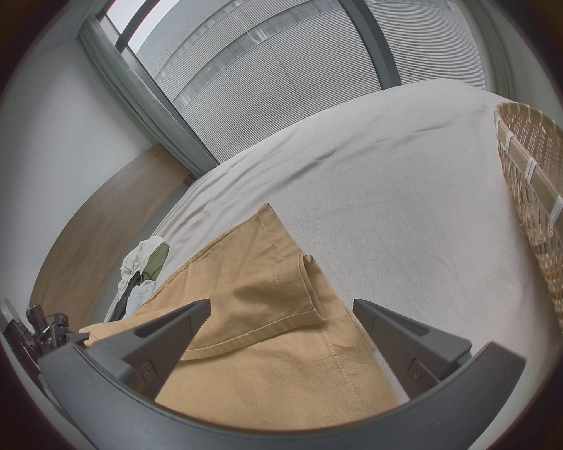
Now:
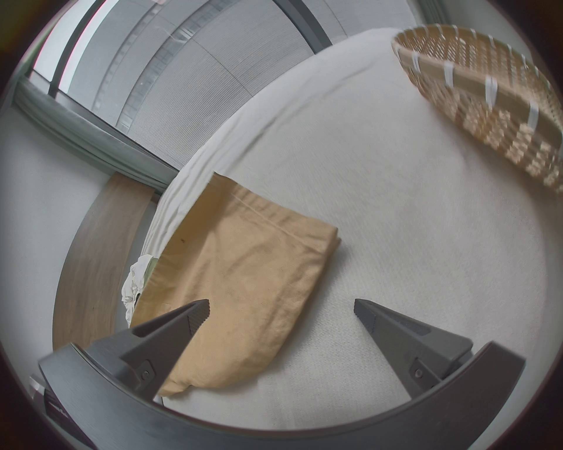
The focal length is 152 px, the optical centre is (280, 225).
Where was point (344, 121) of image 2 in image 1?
[417, 188]
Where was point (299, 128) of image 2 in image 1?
[361, 175]
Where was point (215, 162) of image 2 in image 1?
[257, 173]
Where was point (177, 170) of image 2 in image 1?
[217, 163]
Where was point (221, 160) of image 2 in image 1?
[264, 175]
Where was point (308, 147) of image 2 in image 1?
[368, 206]
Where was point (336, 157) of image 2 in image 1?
[400, 236]
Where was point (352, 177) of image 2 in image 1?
[413, 274]
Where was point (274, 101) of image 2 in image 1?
[335, 129]
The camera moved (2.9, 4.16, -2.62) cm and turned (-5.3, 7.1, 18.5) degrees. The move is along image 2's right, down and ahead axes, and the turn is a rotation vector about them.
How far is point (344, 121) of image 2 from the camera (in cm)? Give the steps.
Same point in image 1: (417, 188)
Lens distortion: too large to triangulate
Depth ≈ 17.1 cm
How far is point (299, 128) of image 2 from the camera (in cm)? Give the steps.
Same point in image 1: (361, 175)
Lens distortion: too large to triangulate
Depth ≈ 22.5 cm
